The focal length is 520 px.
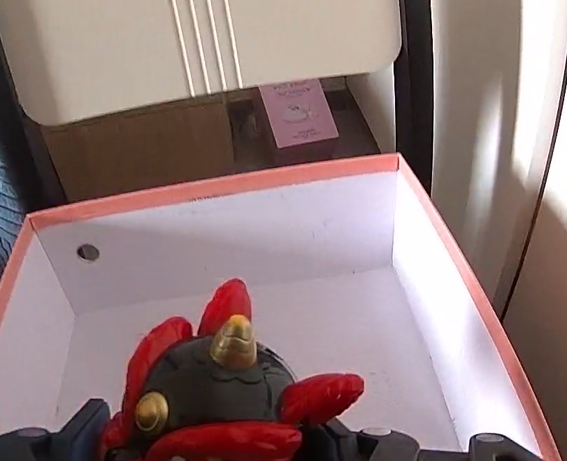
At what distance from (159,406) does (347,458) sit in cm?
4.1

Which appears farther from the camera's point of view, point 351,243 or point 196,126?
point 196,126

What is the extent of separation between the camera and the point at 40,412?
0.328 metres

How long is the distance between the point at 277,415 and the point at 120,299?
0.359 m

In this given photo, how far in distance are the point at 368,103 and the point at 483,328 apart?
1.045 metres

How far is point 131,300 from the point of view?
0.441 m

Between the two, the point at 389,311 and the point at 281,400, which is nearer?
the point at 281,400

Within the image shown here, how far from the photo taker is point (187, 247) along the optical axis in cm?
41.6

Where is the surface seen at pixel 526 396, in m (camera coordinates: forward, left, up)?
(0.226, -0.122, -0.076)

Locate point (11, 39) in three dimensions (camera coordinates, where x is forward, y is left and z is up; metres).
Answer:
(0.320, 0.189, 0.144)

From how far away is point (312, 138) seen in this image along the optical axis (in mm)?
1203

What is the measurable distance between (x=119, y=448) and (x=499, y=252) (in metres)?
0.495

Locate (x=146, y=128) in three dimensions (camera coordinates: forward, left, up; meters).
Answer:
(1.009, 0.270, 0.210)

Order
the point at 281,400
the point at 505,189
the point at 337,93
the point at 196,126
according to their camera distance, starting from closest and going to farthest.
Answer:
the point at 281,400, the point at 505,189, the point at 196,126, the point at 337,93

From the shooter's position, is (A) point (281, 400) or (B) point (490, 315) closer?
(A) point (281, 400)

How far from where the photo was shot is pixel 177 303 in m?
0.441

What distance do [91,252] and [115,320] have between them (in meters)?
0.067

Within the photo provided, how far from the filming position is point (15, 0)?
0.307 m

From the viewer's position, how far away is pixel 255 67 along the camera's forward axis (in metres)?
0.366

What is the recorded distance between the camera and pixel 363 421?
1.123 feet

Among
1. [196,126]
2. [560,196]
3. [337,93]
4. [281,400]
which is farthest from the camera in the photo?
[337,93]

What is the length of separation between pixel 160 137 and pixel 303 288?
0.682m

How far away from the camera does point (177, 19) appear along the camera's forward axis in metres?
0.339
